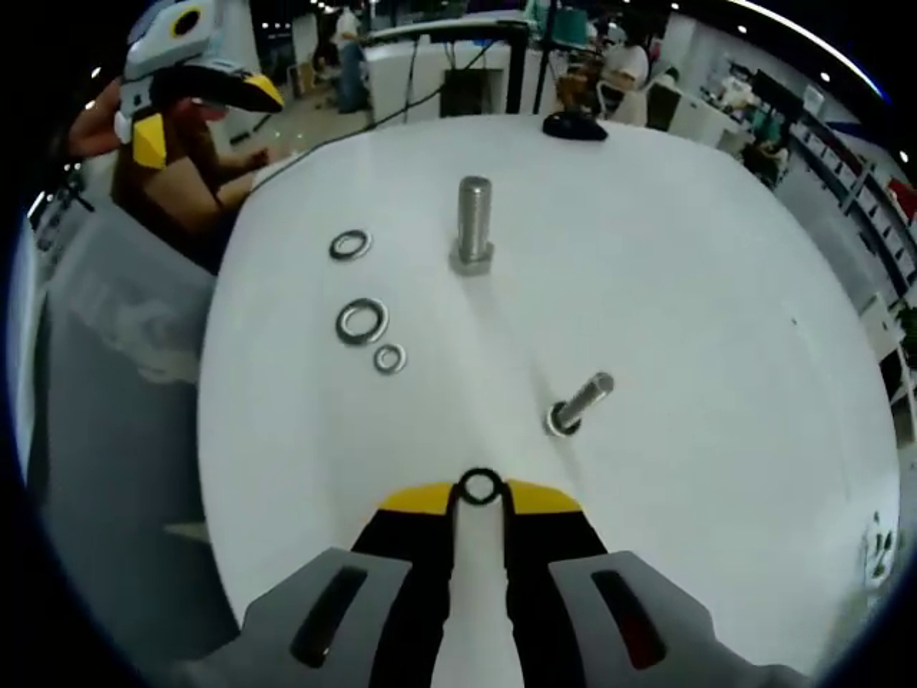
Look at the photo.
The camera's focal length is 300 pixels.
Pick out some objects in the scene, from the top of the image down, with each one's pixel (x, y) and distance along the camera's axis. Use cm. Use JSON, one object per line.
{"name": "black computer mouse", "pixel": [568, 125], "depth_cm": 32.8}
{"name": "silver metal washer", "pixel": [337, 252], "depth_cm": 21.8}
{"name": "silver metal bolt", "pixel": [472, 254], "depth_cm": 19.6}
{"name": "silver metal washer", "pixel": [378, 308], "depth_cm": 19.2}
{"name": "silver metal washer", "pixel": [383, 350], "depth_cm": 17.8}
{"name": "silver metal bolt", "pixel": [562, 419], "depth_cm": 14.6}

